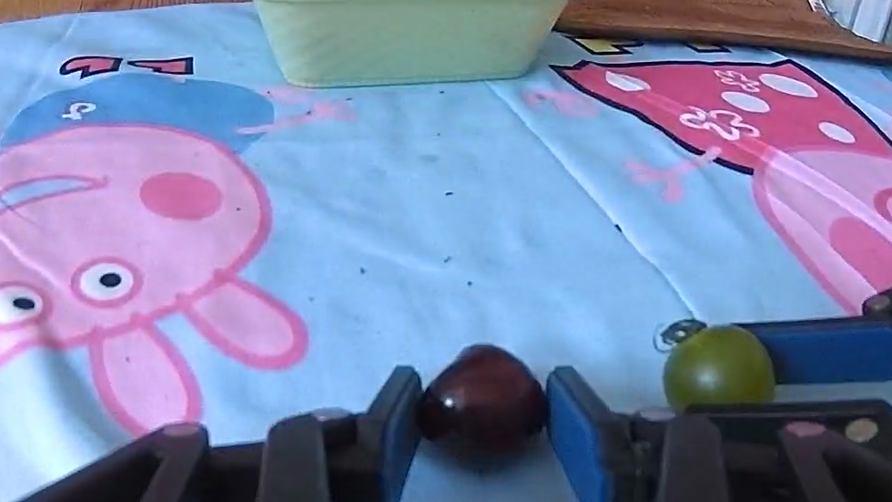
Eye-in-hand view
Distance to the camera of the pale green bowl at (x=479, y=29), compared with the dark red fruit at (x=484, y=404): farther.
Toward the dark red fruit at (x=484, y=404), the pale green bowl at (x=479, y=29) must move in the image in this vertical direction: down.
